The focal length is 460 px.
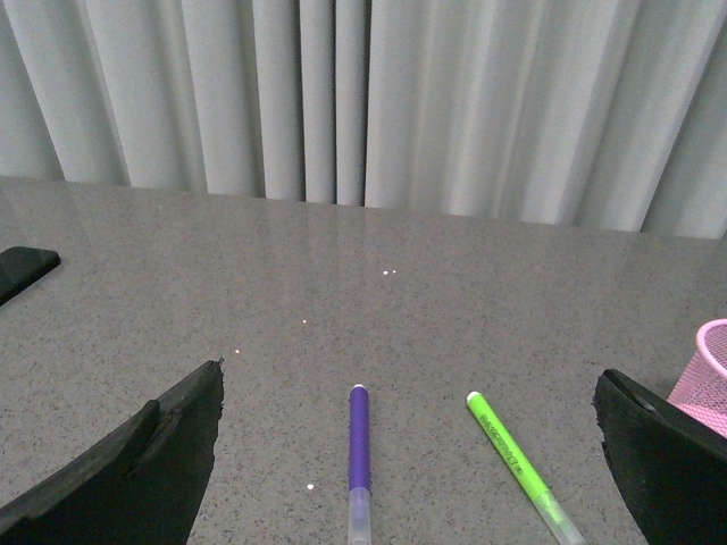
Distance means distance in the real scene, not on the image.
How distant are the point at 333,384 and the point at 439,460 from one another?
114mm

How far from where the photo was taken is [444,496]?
12.29 inches

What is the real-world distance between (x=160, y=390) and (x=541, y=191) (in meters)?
0.578

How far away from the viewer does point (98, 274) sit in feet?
1.811

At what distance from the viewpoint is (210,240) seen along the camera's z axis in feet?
2.071

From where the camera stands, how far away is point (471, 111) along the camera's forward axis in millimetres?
628

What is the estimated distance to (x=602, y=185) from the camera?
0.684 meters

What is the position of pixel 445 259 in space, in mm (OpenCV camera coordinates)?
(108, -26, 595)

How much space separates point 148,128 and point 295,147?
24.7 centimetres

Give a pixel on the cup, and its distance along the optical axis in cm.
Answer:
(707, 374), 32.1 cm

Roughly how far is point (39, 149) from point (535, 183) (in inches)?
33.24

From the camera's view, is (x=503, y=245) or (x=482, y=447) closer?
(x=482, y=447)

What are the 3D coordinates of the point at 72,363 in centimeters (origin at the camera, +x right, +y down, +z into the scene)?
(-27.1, 7.9, 41.8)

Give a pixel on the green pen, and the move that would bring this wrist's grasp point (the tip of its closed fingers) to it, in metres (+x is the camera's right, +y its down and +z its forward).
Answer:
(511, 460), offset (0.099, 0.110, 0.225)

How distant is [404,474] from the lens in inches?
12.89

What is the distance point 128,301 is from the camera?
50.4 cm

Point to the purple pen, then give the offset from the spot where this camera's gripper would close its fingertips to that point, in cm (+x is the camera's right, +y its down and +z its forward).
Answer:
(359,453), offset (-1.2, 10.7, 23.1)

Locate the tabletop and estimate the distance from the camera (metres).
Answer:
[228,295], 0.517 metres

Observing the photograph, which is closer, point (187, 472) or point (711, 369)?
point (187, 472)

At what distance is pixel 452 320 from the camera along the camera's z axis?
1.589ft

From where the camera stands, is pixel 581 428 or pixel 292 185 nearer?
pixel 581 428
